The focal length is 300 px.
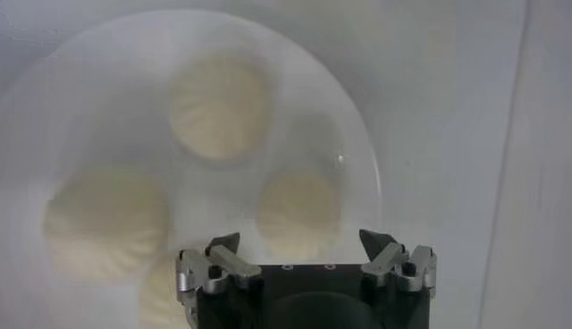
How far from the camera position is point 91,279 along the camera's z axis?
0.223 m

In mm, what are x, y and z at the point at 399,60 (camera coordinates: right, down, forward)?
(120, -118, 316)

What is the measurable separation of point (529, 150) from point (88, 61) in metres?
0.483

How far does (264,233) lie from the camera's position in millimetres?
270

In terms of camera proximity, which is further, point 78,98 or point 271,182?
point 271,182

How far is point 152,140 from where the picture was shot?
0.769 ft

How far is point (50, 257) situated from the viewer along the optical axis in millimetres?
212

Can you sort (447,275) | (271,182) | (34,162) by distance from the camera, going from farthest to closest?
(447,275) > (271,182) > (34,162)

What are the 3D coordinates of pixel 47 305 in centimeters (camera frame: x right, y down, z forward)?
(-17.5, 9.8, 21.2)

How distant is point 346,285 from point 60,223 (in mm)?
209

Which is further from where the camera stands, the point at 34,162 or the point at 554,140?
the point at 554,140

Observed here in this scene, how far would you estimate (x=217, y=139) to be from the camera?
0.251 metres

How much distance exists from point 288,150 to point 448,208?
0.702ft

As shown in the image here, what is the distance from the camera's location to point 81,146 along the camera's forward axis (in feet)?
0.710

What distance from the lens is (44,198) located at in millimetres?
209

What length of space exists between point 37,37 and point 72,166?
9.6 centimetres

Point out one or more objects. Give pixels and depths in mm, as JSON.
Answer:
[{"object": "buns", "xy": [218, 107], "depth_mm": 249}]

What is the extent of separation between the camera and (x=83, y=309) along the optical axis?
223mm
